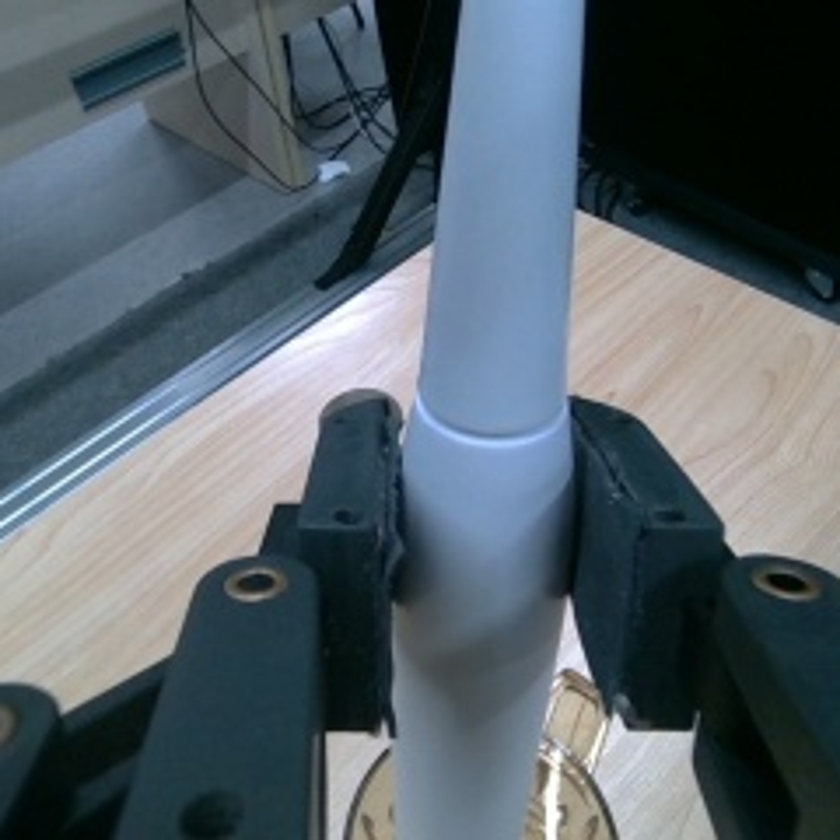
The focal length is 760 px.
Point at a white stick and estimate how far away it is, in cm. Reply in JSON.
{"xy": [488, 463], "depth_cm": 8.7}
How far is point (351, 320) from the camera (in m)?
0.500
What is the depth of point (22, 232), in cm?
162.6
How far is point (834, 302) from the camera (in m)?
1.336
